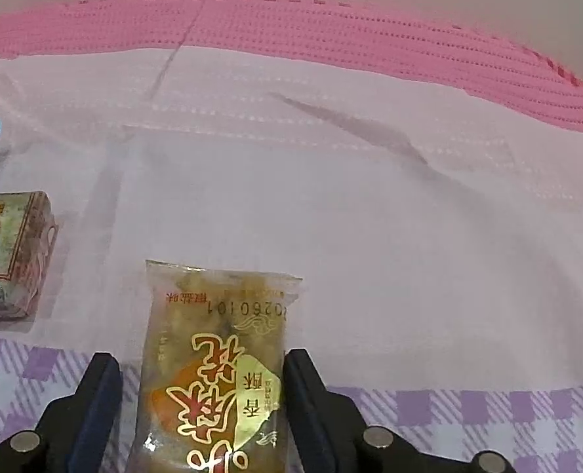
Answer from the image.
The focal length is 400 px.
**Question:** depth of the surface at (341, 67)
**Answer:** 0.280 m

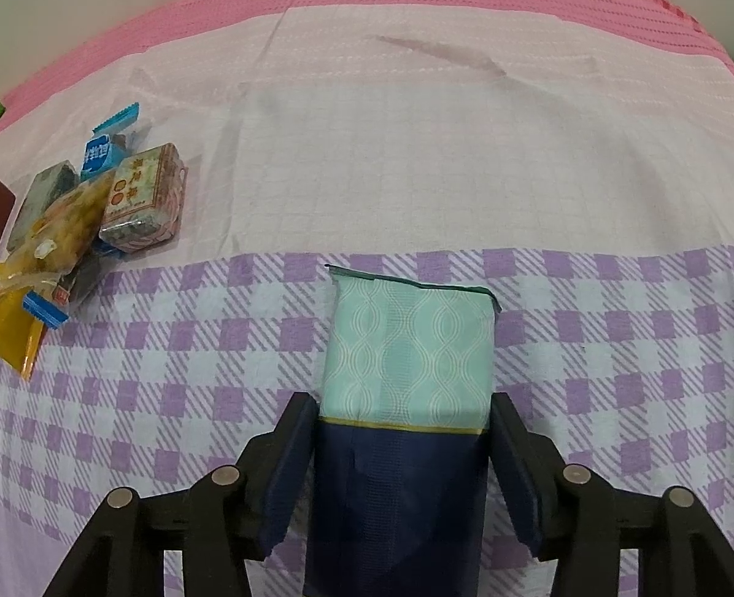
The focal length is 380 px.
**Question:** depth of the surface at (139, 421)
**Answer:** 0.125 m

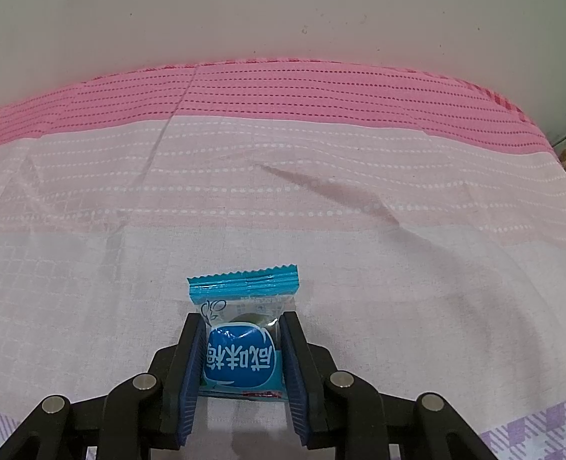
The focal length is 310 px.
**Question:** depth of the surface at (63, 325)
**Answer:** 0.110 m

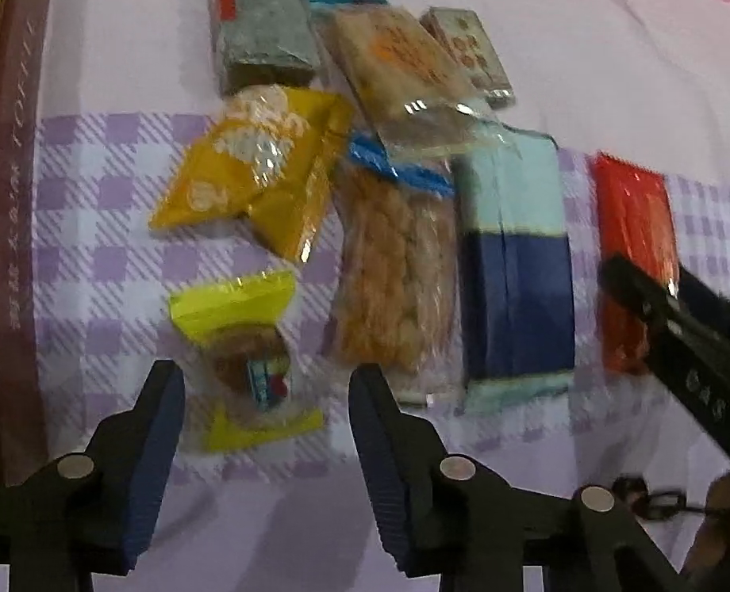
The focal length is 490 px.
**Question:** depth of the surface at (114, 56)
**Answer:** 0.157 m

